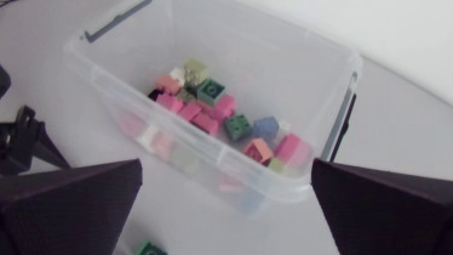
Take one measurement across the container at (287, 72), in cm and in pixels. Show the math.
True span ≈ 21.9 cm
Opposite edges: (171, 161), (239, 3)
Span in pixels = sqrt((239 - 171)^2 + (161 - 3)^2) = 172 px
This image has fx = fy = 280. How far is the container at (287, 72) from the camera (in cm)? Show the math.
Depth = focal length * true span / span in pixels = 280 * 21.9 / 172 = 35.7 cm
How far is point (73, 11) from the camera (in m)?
0.606
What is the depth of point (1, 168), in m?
0.246
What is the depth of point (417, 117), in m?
0.456
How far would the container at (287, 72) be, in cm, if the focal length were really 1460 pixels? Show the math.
Depth = focal length * true span / span in pixels = 1460 * 21.9 / 172 = 185.9 cm
